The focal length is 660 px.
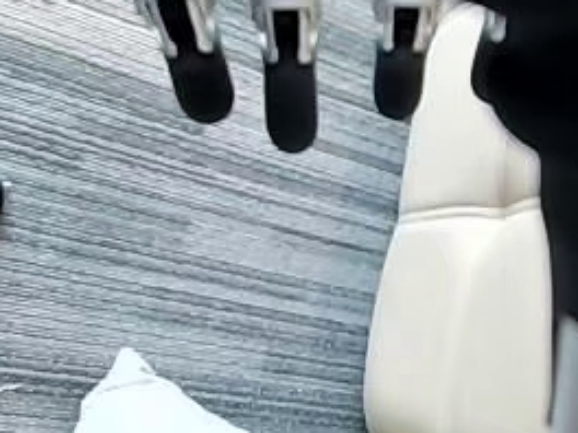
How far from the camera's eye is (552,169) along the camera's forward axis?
0.209 feet

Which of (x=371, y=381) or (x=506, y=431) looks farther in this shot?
(x=371, y=381)

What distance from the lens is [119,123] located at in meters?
0.615

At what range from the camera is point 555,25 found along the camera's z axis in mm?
58

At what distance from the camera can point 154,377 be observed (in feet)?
1.908

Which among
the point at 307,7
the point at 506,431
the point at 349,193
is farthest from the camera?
the point at 349,193

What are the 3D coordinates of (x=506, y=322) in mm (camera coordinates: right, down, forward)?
(147, 71, 430)

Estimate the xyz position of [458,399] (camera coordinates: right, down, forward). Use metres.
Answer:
(0.120, 0.128, 0.452)

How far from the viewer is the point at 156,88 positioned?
630 mm

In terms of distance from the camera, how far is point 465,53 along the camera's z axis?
1.907 ft

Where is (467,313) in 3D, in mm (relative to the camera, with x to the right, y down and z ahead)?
(131, 71, 471)

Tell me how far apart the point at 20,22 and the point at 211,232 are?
23.8 centimetres

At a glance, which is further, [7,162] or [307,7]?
[7,162]

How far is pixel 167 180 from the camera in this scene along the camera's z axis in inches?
24.59

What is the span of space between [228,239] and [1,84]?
231 millimetres

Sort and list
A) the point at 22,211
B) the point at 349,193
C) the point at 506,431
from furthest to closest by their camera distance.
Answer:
the point at 349,193, the point at 22,211, the point at 506,431

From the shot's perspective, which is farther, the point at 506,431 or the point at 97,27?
the point at 97,27

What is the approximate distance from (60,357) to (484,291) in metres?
0.360

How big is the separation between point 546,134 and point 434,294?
468 mm

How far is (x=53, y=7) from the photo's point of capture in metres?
0.607

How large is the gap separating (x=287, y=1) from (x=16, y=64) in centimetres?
49.9

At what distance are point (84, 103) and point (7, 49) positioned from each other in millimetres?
72

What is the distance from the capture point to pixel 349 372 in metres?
0.673
